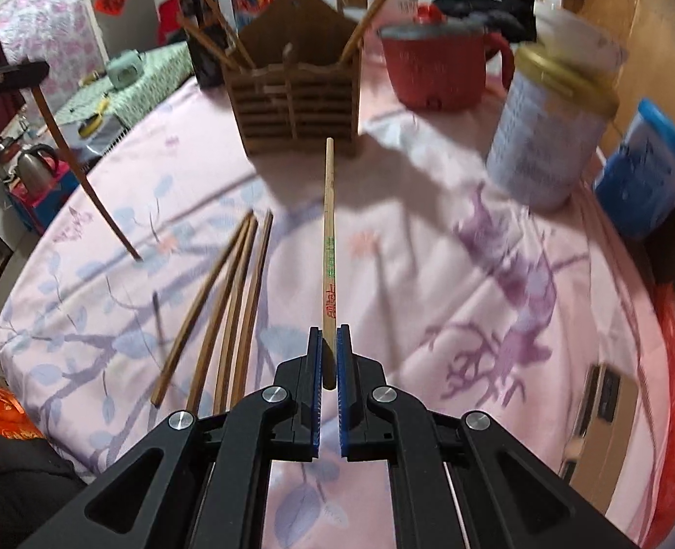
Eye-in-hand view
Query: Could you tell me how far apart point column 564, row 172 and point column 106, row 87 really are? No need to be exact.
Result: 223 centimeters.
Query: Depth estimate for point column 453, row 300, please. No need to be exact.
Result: 24 centimeters.
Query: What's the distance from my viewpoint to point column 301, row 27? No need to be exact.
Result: 24 centimeters.
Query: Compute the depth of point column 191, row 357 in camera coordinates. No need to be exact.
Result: 22 centimeters.
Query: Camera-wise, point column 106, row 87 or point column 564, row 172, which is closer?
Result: Point column 564, row 172.
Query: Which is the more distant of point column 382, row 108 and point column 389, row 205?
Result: Point column 382, row 108.
